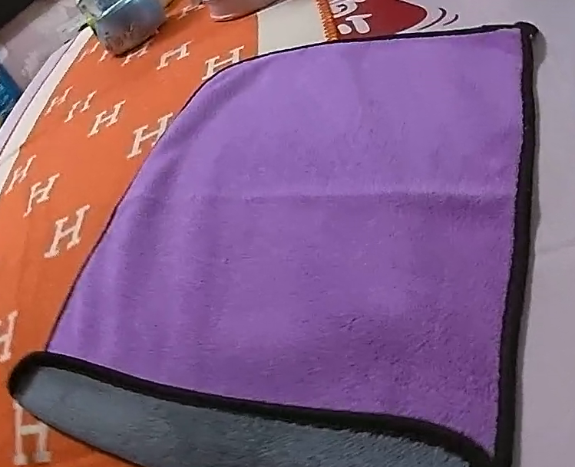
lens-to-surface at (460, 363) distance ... 17.7 centimetres
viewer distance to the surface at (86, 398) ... 23.5 centimetres
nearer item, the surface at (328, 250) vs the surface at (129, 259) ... the surface at (328, 250)
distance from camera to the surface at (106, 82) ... 59.3 centimetres
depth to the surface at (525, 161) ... 23.3 centimetres
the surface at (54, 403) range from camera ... 24.5 centimetres
